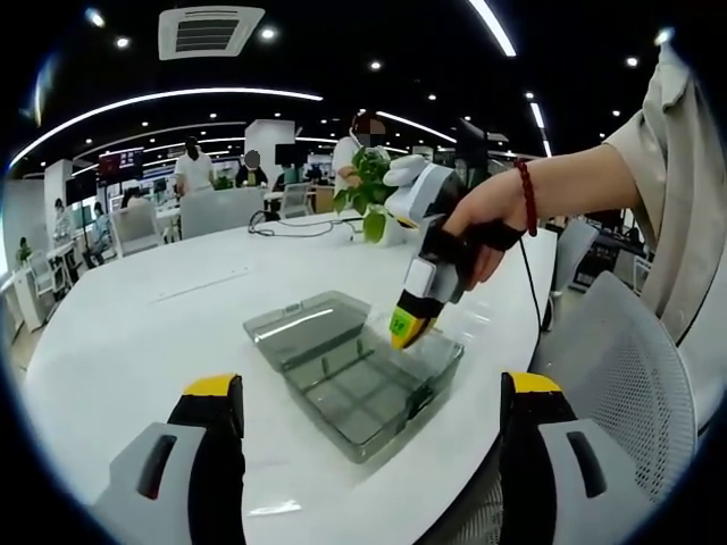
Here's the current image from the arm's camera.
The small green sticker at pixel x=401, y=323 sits 21.9 centimeters from the camera.
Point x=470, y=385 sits 24.0 centimeters from the camera.
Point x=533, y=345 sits 29.5 centimeters from the camera.
